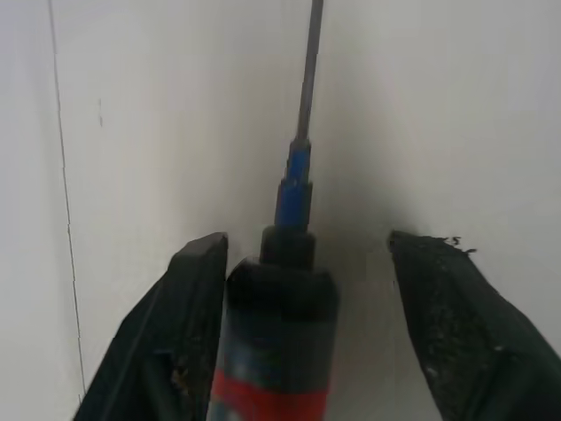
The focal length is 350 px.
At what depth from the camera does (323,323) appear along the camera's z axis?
0.084 m

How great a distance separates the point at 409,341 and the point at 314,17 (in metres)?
0.096

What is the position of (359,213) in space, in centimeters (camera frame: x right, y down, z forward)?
(2.2, 0.1, 10.0)

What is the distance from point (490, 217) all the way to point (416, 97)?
0.039 meters

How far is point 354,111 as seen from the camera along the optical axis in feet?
0.338

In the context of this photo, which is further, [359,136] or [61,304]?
[61,304]

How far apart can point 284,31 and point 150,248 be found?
0.089 meters

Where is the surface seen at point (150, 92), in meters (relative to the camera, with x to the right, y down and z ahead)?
(-0.050, -0.045, 0.133)

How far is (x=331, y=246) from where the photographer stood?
100 millimetres

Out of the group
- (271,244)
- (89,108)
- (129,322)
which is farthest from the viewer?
(89,108)

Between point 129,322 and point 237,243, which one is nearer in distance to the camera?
point 129,322

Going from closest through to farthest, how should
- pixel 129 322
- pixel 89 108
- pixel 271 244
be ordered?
pixel 129 322, pixel 271 244, pixel 89 108

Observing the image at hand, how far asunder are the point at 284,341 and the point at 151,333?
0.033 metres

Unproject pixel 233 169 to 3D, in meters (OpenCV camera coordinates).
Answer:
(-0.016, -0.013, 0.115)

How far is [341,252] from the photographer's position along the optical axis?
9.9 cm

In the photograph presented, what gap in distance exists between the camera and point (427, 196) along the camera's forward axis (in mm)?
96

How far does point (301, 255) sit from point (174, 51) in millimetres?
91

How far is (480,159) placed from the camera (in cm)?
9.3

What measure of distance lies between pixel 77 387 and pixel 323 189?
13.7 cm

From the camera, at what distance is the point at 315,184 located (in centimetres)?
10.3

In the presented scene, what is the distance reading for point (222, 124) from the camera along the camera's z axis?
0.119m

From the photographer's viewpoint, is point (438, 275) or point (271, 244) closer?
point (438, 275)

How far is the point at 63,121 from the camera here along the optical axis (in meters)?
0.150
